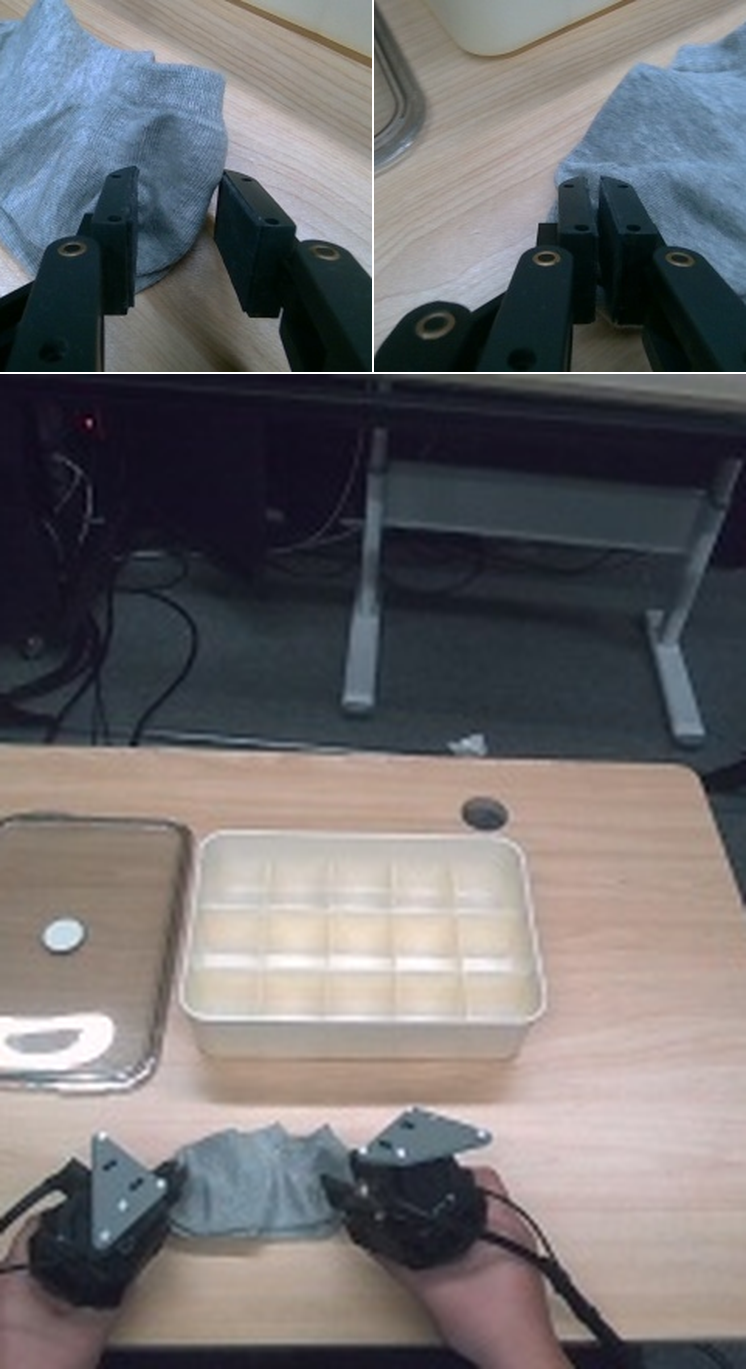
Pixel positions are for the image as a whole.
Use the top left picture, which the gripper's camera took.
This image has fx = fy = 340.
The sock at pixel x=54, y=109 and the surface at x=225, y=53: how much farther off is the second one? Approximately 3.7 centimeters.
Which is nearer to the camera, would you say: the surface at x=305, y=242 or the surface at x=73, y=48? The surface at x=305, y=242.
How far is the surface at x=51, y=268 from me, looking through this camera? Approximately 5.9 centimeters.
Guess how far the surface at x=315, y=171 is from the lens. Approximately 12.4 centimeters.
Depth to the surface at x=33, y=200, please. Approximately 10.0 centimeters.
